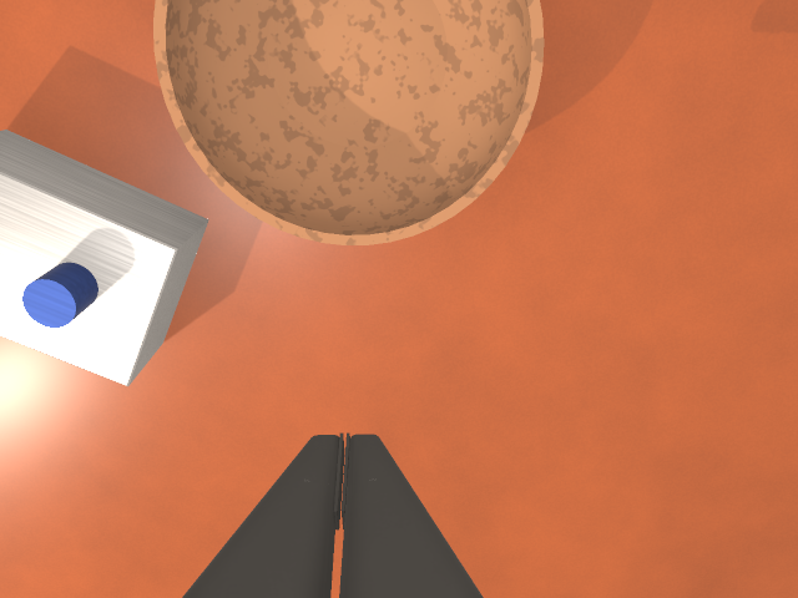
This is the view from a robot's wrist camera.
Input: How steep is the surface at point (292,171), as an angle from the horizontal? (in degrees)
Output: 43
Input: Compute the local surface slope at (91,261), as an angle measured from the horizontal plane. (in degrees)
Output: 0
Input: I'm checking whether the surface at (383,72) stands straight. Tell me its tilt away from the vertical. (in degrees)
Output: 90
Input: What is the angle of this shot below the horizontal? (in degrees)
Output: 67
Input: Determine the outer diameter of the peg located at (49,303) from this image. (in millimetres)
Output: 14
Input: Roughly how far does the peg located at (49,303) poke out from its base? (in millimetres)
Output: 14
